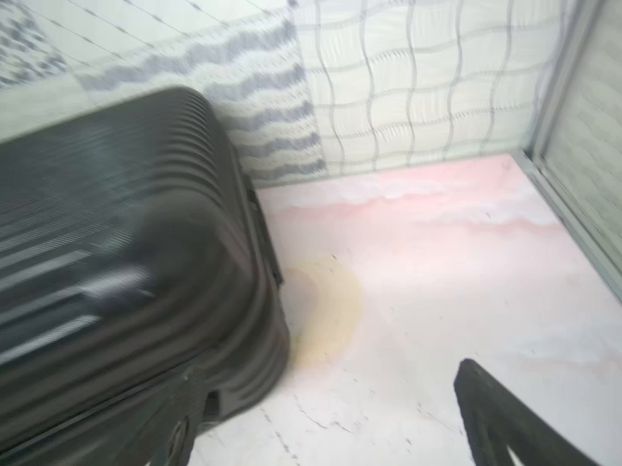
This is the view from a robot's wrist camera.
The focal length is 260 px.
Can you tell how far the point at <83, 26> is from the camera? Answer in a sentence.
The point at <83, 26> sits about 43.5cm away.

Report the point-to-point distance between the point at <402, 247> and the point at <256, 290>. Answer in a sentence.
It's about 24.0cm.

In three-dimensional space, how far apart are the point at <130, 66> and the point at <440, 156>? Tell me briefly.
roughly 57.1cm

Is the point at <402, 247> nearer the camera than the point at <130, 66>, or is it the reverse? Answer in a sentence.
That's the point at <402, 247>.

